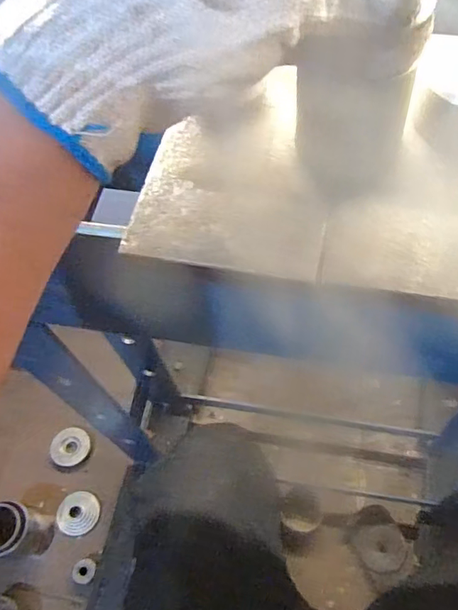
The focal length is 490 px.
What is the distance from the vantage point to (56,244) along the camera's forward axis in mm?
208

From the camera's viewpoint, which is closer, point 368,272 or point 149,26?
point 149,26

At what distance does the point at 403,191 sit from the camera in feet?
0.844

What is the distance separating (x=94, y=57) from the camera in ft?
0.498

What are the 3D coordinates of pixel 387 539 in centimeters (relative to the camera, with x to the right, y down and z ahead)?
(25.9, 38.5, 75.3)

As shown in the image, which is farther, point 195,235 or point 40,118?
point 195,235

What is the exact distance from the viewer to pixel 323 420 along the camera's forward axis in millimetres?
951

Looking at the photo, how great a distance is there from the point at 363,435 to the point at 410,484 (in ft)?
0.407

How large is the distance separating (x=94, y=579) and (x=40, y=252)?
31.41 inches

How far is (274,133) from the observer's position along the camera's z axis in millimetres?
291

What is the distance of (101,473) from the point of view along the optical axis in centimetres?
91.6

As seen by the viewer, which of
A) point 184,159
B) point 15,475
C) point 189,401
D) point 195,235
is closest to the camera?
point 195,235

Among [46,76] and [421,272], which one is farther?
[421,272]

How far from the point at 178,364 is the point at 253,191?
76.6 cm

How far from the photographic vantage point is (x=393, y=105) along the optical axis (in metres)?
0.251

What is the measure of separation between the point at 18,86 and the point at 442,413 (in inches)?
33.66

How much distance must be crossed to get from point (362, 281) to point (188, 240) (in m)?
0.090

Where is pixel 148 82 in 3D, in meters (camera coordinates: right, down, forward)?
(-0.024, -0.067, 0.162)

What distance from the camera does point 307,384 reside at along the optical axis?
100.7 cm

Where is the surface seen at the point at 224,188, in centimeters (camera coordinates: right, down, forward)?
(-0.1, -6.1, 27.3)

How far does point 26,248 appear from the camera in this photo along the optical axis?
0.634 feet

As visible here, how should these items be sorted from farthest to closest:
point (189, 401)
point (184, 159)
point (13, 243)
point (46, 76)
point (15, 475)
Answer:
point (15, 475) > point (189, 401) > point (184, 159) > point (13, 243) > point (46, 76)

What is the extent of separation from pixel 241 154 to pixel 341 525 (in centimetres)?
70.2
